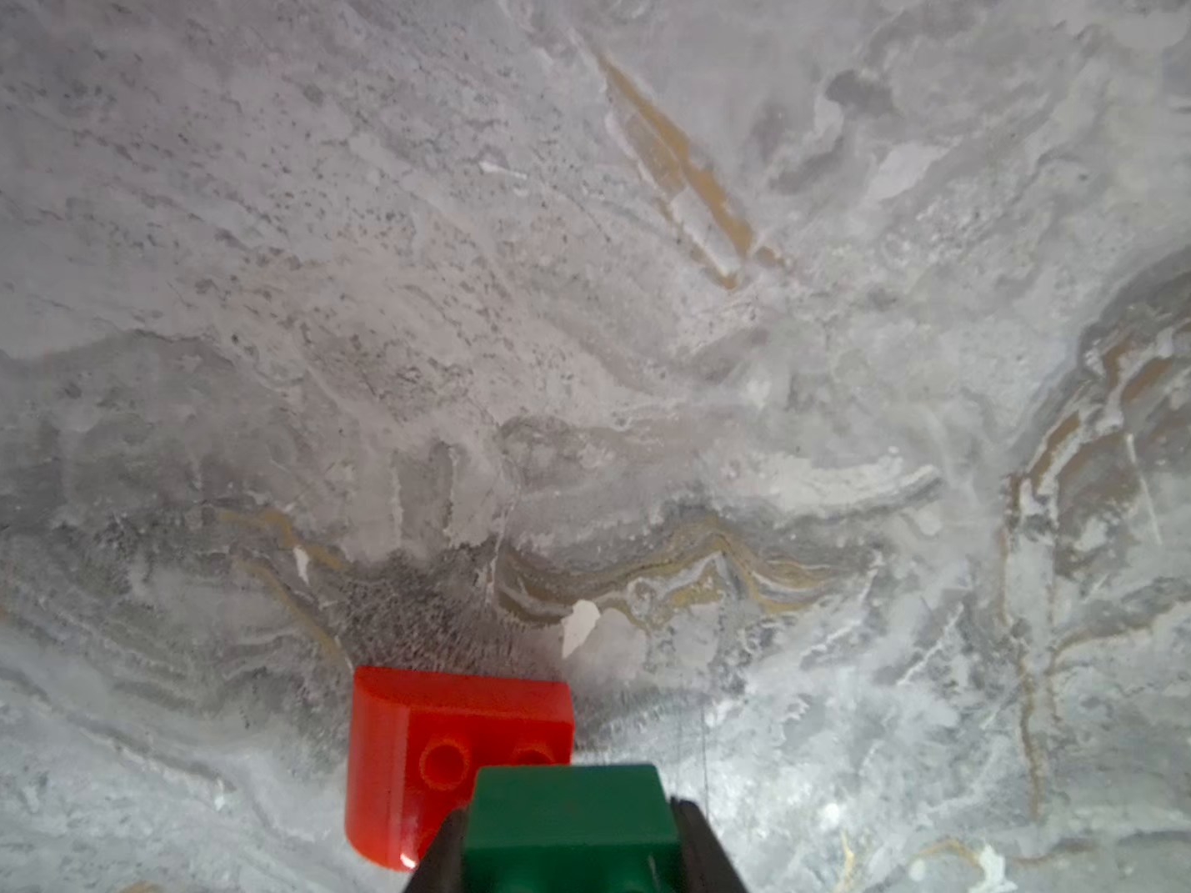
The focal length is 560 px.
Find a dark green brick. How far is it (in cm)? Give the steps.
Position in the image: (571, 841)
Edge pixels: (464, 884), (678, 881)
Span in pixels = √((678 − 464)² + (884 − 881)²) = 214 px
Real span ≈ 2.8 cm
Distance = focal length × real span ÷ span in pixels = 560 × 2.8 ÷ 214 = 7.3 cm
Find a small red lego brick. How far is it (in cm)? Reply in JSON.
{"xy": [437, 726], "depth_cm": 10.3}
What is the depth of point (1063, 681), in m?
0.133
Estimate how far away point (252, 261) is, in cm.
11.4
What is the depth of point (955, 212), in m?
0.121
